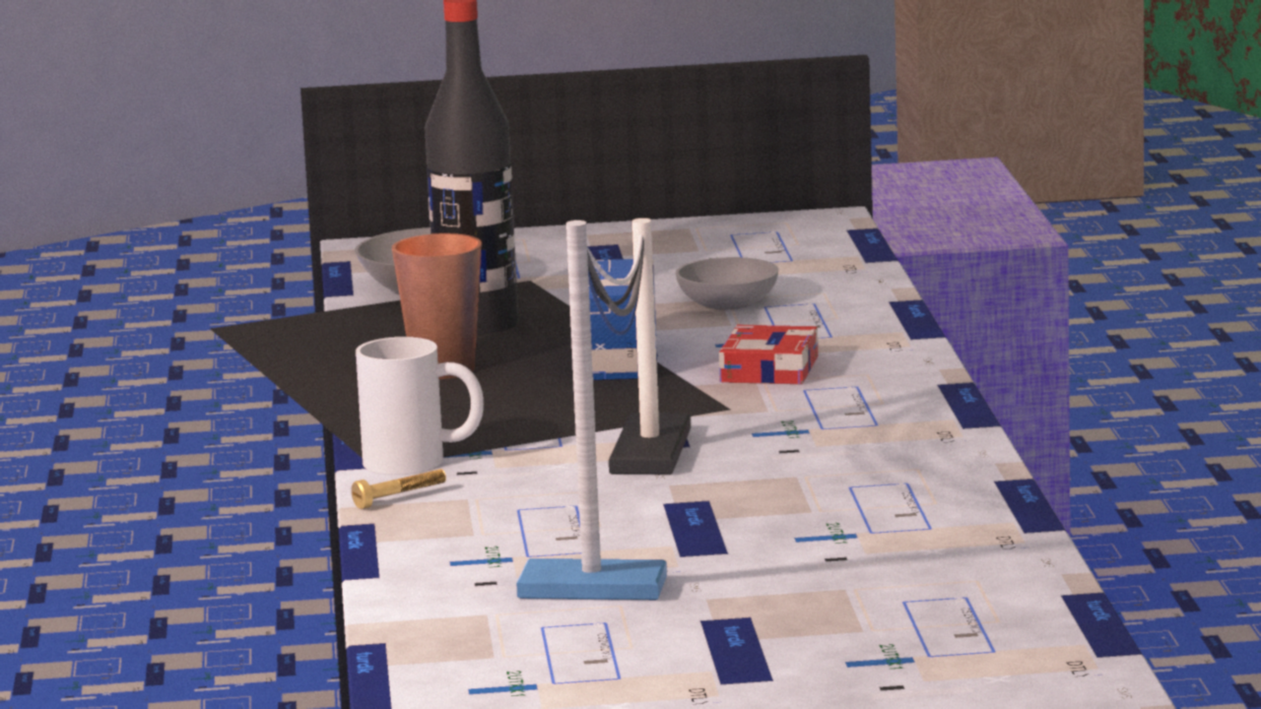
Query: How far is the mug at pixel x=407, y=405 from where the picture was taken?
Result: That's 10.1ft.
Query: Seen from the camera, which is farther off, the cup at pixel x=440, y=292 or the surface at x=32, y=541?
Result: Farther: the surface at x=32, y=541
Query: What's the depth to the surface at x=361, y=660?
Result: Looks like 8.8ft.
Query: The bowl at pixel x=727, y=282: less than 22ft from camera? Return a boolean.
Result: True
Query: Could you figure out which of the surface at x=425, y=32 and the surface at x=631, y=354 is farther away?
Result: The surface at x=425, y=32 sits farther back.
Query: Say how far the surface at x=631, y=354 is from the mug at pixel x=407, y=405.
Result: Best guess: 1.0ft.
